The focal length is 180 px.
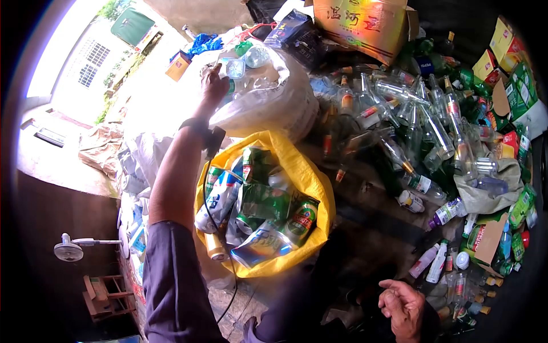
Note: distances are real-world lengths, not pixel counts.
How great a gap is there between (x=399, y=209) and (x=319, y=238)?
0.504m

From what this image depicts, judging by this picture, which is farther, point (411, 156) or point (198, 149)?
point (411, 156)

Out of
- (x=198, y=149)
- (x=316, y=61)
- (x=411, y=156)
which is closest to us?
(x=198, y=149)

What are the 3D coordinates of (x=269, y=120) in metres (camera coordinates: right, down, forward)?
(-0.049, -0.155, 0.517)

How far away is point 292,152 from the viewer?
0.380 m

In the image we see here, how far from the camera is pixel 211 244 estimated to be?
39.9 cm

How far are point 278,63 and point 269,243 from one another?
447mm

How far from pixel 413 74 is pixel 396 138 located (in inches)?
16.10

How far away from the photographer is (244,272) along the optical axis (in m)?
0.373

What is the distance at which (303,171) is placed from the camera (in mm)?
351

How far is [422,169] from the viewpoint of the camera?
61.6 cm

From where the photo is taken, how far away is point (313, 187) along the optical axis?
336 millimetres

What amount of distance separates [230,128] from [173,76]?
1.317 meters

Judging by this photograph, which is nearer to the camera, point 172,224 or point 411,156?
point 172,224

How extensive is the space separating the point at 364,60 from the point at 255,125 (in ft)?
2.533

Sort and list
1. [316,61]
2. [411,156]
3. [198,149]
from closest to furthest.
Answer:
[198,149], [411,156], [316,61]

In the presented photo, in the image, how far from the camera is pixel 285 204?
1.219 feet

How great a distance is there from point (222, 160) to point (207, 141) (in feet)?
0.654

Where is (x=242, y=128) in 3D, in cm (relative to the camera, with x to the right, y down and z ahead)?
(-13.0, -12.8, 50.4)

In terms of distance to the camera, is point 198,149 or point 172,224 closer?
point 172,224

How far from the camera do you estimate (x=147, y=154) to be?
0.440 meters

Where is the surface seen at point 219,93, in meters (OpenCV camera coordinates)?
(-0.142, -0.166, 0.331)

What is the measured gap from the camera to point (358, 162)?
2.208 feet
